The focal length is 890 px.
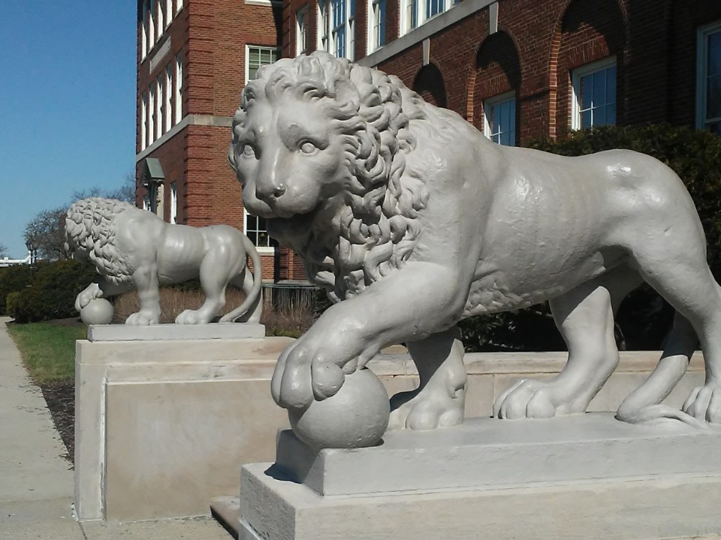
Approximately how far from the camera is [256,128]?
289 cm

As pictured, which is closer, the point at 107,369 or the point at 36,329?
the point at 107,369

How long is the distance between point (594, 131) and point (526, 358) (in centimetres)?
395

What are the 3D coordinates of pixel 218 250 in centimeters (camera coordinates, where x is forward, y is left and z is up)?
(722, 115, 16)

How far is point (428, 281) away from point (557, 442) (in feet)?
2.39

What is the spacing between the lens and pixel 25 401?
11722 mm

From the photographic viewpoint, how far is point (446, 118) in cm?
322

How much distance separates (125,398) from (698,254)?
3.46 metres

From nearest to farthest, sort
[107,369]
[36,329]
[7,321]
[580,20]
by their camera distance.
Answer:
1. [107,369]
2. [580,20]
3. [36,329]
4. [7,321]

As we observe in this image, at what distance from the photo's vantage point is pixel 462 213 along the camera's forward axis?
3.09 meters

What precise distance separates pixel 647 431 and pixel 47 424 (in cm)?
809

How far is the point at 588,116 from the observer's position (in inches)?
580

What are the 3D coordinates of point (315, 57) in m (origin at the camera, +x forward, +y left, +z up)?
(2.95, 0.15, 0.71)

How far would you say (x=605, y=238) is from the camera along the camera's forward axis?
3.54 metres

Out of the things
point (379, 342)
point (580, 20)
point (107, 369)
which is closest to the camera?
point (379, 342)

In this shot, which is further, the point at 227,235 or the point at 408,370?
the point at 227,235

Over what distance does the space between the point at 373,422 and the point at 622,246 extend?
53.7 inches

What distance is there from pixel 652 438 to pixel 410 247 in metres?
1.15

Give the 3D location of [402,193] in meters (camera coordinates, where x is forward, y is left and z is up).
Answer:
(3.03, -0.14, 0.26)

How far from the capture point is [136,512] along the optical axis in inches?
218

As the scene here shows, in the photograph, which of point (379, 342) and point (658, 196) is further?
point (658, 196)

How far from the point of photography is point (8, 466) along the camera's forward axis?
25.4 feet

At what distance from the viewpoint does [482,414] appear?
592cm
